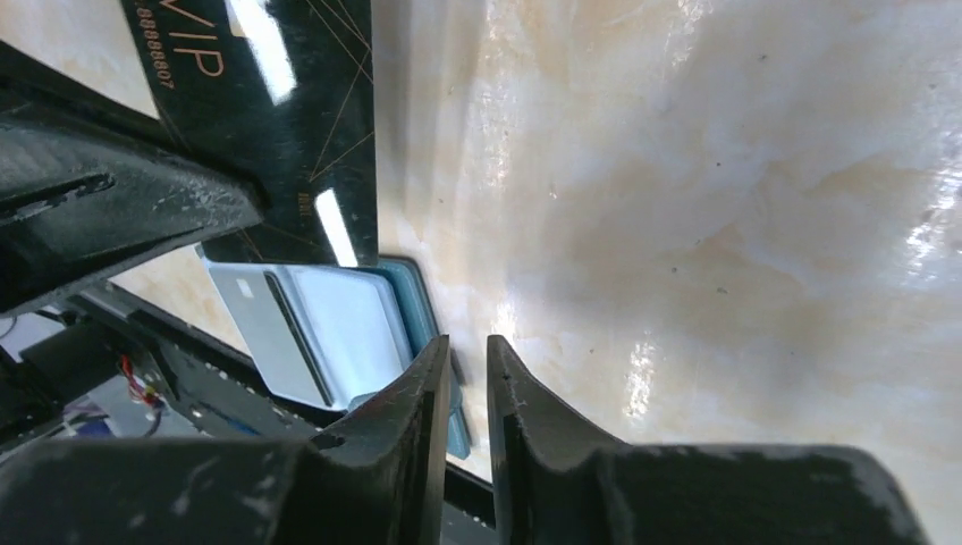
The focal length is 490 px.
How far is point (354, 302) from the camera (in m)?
0.207
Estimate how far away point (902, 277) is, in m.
0.105
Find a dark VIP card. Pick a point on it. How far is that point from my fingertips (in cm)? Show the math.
Where the fingertips would meet: pixel (468, 343), depth ≈ 14.9 cm
Dark VIP card: pixel (259, 68), depth ≈ 11.8 cm
Forward = object depth - fingertip depth = 11.8 - 14.9 = -3.1 cm
Right of the fingertips ≈ -5.0 cm
Down from the fingertips ≈ -7.1 cm
Distance = sqrt(forward^2 + right^2 + down^2) = sqrt((-3.1)^2 + (-5.0)^2 + (-7.1)^2) = 9.2 cm
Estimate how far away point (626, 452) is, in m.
0.033
